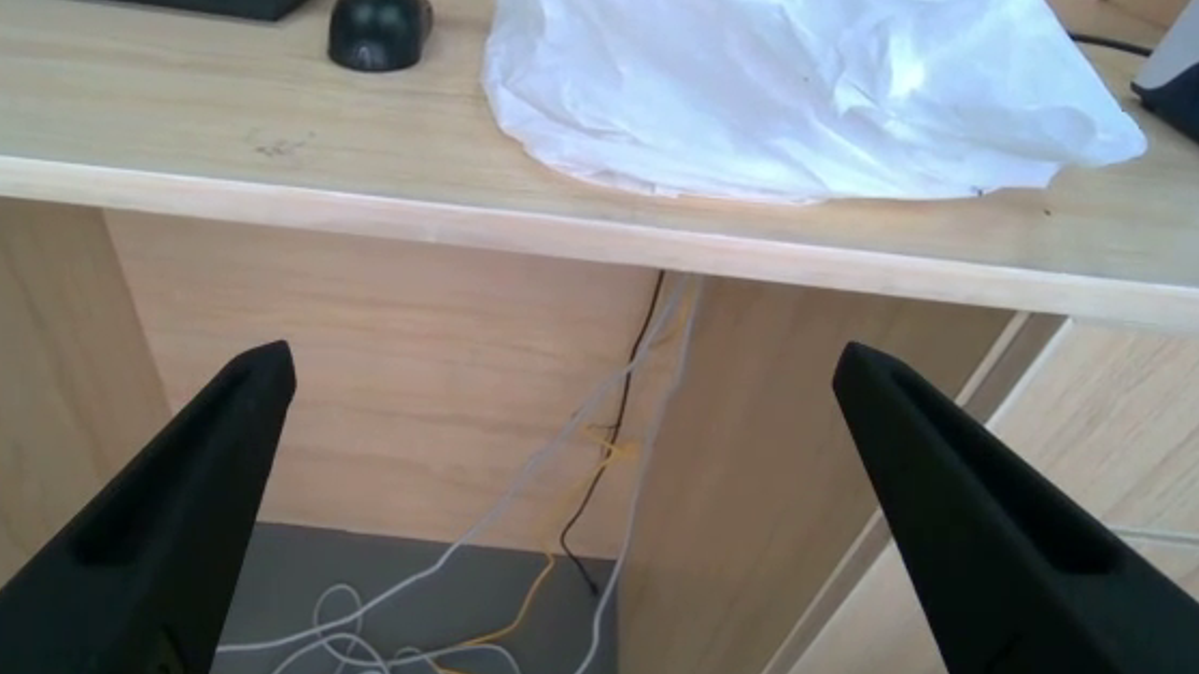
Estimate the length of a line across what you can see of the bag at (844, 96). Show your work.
True size ≈ 22.9 cm
Edges: (489, 96), (1109, 96)
Size in pixels = 1109 - 489 = 620 px
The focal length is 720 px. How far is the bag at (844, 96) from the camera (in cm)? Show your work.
Distance = focal length × true size / size in pixels = 720 × 22.9 / 620 = 26.6 cm
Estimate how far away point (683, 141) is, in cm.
29.9
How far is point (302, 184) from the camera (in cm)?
27.5
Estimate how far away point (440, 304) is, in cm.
89.2
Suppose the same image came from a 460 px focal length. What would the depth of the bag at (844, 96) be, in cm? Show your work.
Distance = focal length × true size / size in pixels = 460 × 22.9 / 620 = 17.0 cm
